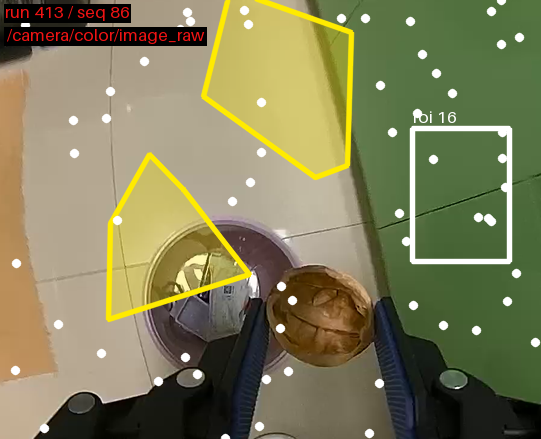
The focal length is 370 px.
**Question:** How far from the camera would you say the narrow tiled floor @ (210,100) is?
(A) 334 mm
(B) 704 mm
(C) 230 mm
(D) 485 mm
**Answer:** B

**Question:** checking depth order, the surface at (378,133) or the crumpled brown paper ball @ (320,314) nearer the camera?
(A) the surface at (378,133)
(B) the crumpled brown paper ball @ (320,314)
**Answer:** B

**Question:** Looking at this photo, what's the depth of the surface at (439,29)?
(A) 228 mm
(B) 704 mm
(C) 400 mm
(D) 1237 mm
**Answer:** C

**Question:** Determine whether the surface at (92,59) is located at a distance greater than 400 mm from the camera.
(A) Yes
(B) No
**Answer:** A

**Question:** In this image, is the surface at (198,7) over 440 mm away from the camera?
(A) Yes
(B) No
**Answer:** A

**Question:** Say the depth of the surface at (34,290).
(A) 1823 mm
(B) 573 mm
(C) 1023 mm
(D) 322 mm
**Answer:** B

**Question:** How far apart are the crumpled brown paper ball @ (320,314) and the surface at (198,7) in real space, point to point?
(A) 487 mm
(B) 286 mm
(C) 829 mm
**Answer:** C

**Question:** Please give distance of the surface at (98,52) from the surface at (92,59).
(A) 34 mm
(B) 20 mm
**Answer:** B

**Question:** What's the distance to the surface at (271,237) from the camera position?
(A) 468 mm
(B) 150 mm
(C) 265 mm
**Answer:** A

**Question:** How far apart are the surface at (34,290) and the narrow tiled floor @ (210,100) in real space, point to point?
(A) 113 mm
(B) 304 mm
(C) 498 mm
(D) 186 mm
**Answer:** C

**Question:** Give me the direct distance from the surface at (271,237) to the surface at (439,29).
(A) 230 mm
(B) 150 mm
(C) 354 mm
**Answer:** C

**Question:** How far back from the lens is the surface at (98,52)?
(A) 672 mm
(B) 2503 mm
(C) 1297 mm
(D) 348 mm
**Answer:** A

